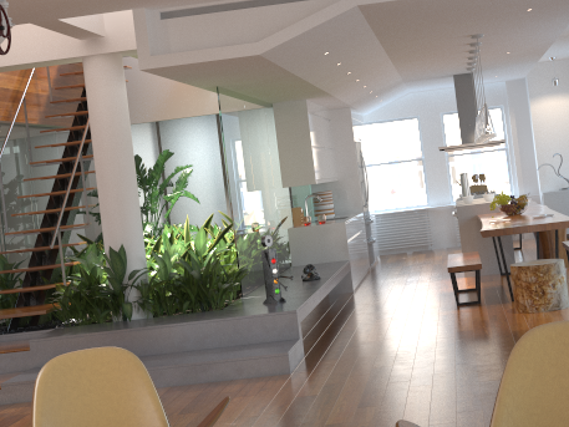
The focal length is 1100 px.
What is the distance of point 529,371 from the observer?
379 centimetres

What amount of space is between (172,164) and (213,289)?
488cm

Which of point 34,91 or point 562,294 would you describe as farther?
point 34,91

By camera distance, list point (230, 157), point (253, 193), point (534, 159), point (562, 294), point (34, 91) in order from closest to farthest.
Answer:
point (562, 294) → point (230, 157) → point (253, 193) → point (34, 91) → point (534, 159)

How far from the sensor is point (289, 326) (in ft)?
27.7

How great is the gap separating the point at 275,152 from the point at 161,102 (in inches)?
70.2

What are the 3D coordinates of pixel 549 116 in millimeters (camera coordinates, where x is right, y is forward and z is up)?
(4078, 16694, 1491)

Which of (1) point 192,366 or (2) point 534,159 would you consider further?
(2) point 534,159

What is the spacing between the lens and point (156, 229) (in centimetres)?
1258

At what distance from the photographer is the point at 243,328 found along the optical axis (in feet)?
27.8

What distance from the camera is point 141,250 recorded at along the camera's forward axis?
368 inches

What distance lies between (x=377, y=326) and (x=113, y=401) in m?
5.17

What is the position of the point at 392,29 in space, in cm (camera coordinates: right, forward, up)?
(92, 927, 156)

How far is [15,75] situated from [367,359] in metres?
5.39

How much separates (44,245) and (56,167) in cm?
223

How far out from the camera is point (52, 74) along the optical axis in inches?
493

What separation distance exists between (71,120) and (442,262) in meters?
5.39

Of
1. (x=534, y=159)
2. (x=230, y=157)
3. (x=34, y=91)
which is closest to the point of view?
(x=230, y=157)

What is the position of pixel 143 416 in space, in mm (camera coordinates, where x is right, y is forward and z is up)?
(-572, 4634, -829)

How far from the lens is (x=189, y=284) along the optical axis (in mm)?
9177

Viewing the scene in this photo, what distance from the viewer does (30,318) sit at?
10.9 metres

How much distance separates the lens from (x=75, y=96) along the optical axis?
43.3 ft
